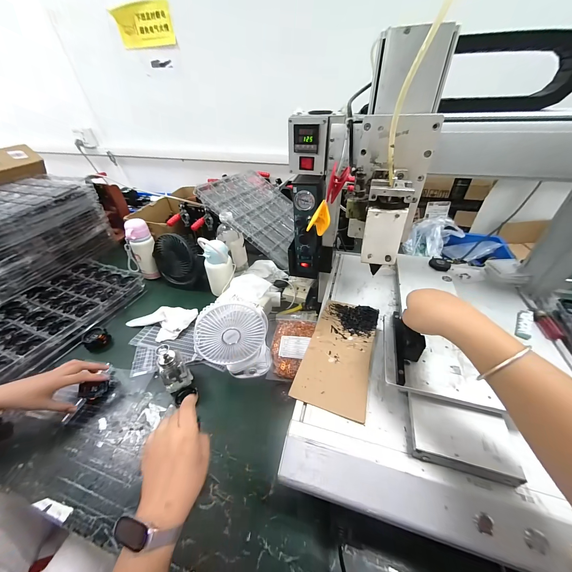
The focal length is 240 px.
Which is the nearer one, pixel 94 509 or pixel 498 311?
pixel 94 509

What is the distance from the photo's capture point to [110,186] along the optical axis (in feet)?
3.47

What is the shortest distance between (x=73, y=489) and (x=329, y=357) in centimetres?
50.4

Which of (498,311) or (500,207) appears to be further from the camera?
(500,207)

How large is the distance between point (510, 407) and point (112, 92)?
5.789 ft

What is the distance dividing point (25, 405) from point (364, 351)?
26.42 inches

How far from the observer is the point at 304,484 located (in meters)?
0.33

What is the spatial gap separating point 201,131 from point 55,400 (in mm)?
1497

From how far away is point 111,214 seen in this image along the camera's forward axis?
109.4 cm

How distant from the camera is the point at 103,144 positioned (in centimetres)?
131.3

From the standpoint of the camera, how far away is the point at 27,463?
0.46m

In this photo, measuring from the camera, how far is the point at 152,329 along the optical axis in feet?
2.29

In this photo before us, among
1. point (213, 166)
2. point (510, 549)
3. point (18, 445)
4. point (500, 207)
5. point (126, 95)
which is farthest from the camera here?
point (213, 166)

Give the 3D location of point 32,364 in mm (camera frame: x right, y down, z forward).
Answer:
(-623, 194, 598)

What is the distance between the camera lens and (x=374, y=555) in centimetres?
35.8

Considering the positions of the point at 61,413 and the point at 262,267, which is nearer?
the point at 61,413

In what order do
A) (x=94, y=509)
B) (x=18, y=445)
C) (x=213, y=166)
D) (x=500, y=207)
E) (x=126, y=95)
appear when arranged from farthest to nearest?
(x=213, y=166) → (x=126, y=95) → (x=500, y=207) → (x=18, y=445) → (x=94, y=509)

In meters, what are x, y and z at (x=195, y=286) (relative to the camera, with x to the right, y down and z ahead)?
(-0.314, 0.001, 0.839)

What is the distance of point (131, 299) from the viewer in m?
0.79

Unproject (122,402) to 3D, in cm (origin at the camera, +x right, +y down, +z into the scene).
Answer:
(-36.3, 26.0, 54.1)

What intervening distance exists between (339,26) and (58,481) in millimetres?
2117

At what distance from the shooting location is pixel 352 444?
1.128 ft

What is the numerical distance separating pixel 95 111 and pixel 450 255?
1.75 metres
